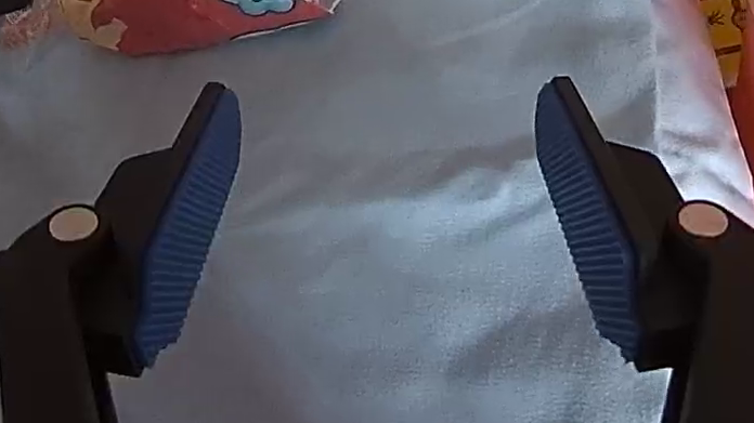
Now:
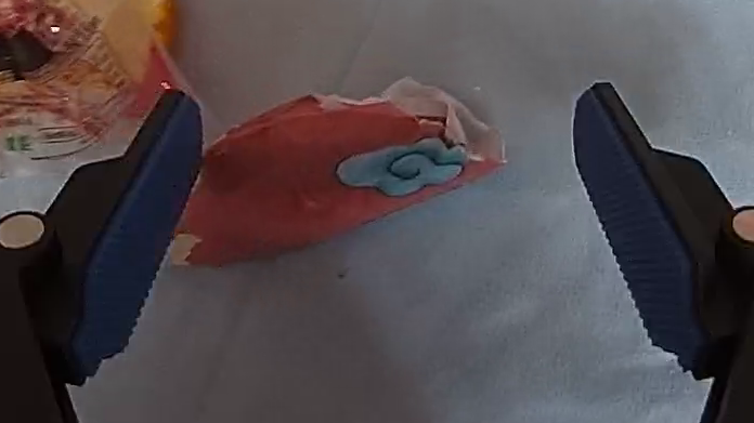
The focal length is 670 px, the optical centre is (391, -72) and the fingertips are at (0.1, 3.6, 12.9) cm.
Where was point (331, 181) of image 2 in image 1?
out of view
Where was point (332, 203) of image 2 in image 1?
[208, 11]
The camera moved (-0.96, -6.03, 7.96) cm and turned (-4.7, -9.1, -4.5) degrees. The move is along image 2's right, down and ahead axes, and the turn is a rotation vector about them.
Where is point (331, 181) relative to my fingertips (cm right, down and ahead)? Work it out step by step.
Same point in image 1: out of view, so can't triangulate
Depth by eye ≈ 12.2 cm
Right of the camera ≈ -1.2 cm
Down from the camera ≈ 4.9 cm
Offset = (right, down, depth) - fingertips = (-1.2, 4.9, 12.2) - (0.1, 3.6, 12.9) = (-1.3, 1.3, -0.7) cm
Between the fingers? maybe
